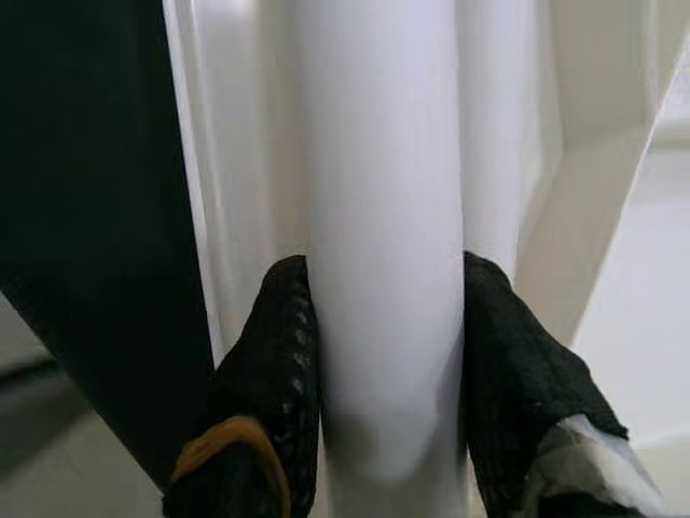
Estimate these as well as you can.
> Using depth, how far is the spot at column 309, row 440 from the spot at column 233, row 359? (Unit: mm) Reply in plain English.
Straight line: 16 mm.
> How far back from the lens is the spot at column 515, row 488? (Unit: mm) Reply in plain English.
Approximately 60 mm.
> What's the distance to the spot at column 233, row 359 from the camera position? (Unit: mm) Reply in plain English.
Maybe 65 mm.
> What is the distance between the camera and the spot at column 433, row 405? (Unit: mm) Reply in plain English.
Approximately 71 mm.
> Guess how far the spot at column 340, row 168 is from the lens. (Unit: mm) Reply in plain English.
69 mm, roughly.
